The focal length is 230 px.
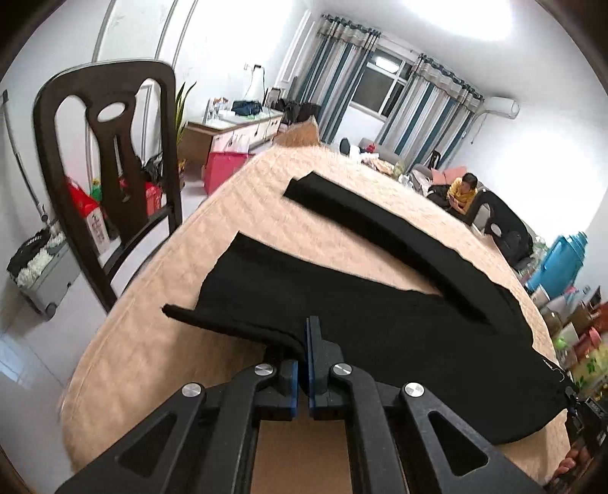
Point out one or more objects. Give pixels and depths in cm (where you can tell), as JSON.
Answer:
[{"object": "blue jug", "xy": [559, 262]}, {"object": "beige quilted cover", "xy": [236, 213], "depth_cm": 27.6}, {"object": "dark wooden chair", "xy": [114, 171], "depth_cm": 35.0}]

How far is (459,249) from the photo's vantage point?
49.3cm

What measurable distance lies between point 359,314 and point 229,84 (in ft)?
7.815

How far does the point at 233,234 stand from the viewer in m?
0.249

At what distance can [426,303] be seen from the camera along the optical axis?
0.249 metres

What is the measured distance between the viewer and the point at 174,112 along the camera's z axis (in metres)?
0.458

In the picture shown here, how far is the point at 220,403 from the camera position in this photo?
62mm

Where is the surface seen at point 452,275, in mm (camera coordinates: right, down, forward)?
(223, 21, 291)

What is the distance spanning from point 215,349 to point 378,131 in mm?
4464

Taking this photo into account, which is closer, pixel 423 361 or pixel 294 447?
pixel 294 447

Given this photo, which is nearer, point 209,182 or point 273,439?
point 273,439

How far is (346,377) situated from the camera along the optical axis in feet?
0.242

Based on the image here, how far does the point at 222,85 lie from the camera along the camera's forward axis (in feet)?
5.195

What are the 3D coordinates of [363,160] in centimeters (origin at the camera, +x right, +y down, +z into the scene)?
(49.1, -79.5, 167.0)

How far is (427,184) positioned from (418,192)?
22.6 cm

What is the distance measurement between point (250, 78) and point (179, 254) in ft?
8.848

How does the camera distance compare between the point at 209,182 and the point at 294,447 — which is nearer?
the point at 294,447

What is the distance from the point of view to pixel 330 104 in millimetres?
3454
